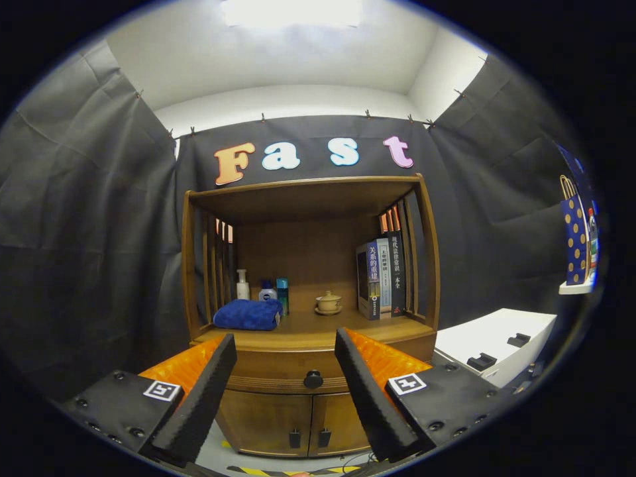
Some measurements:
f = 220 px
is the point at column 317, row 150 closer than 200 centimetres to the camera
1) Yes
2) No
1
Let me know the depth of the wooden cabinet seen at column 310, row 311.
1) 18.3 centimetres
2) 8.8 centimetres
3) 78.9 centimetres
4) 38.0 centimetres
3
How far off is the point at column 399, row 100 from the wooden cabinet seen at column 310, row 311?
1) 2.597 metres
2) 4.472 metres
1
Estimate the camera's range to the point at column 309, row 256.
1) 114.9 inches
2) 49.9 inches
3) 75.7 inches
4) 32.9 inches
4
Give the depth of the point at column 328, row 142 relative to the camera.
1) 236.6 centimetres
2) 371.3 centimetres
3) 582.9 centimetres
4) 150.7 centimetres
4
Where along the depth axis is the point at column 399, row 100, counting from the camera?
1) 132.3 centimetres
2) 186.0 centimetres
2
